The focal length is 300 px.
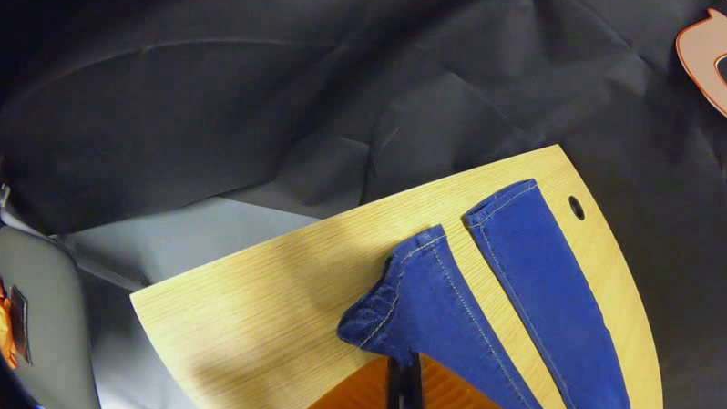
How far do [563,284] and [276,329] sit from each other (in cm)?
39.6

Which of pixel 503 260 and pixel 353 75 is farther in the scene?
pixel 353 75

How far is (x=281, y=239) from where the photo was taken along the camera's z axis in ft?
0.760

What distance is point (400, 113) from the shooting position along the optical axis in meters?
0.783

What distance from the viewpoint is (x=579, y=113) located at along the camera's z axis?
533 mm

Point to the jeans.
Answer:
[545,310]

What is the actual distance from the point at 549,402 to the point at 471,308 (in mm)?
205

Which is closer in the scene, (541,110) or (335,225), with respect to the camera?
(335,225)

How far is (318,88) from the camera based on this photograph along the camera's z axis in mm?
660

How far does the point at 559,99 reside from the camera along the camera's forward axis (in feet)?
1.824

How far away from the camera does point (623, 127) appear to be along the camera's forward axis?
450 millimetres

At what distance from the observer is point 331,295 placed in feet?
0.731

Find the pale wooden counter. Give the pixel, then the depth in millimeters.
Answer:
(253,321), 189 millimeters

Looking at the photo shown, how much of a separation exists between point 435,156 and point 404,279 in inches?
25.36

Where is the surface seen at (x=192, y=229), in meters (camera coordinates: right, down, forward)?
(-0.593, 0.077, 0.880)

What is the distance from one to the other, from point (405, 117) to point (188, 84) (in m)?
0.571

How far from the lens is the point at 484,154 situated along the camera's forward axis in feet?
2.515

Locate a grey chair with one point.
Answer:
(46, 330)

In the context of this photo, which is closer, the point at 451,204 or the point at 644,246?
the point at 451,204

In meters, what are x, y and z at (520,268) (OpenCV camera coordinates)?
(0.198, 0.089, 0.321)
